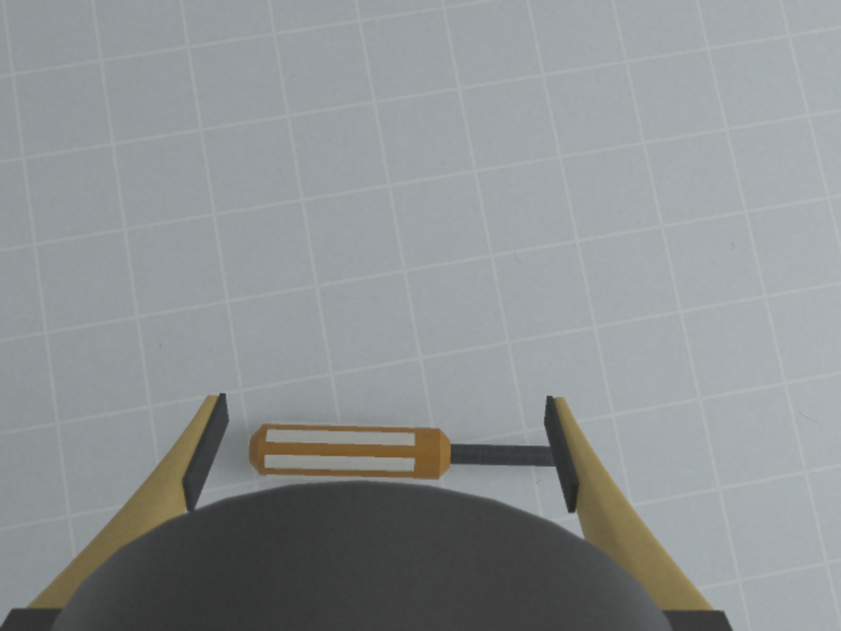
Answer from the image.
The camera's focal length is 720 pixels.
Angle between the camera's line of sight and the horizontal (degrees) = 84
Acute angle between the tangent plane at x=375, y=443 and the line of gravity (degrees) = 81
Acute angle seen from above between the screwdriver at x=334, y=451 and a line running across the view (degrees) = 2
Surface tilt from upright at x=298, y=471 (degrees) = 39
